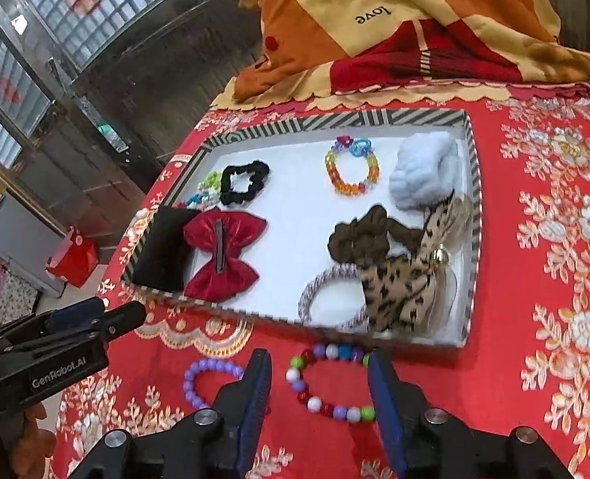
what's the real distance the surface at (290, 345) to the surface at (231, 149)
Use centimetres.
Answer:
approx 29.1 centimetres
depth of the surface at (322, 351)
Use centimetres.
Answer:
Maybe 19.9 centimetres.
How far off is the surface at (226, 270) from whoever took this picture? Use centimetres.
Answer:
Close to 26.7 centimetres.
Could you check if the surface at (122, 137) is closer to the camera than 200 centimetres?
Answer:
Yes
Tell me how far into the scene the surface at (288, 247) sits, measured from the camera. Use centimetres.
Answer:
Estimated at 27.3 centimetres.
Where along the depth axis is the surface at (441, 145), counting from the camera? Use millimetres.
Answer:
I'd estimate 224 millimetres.
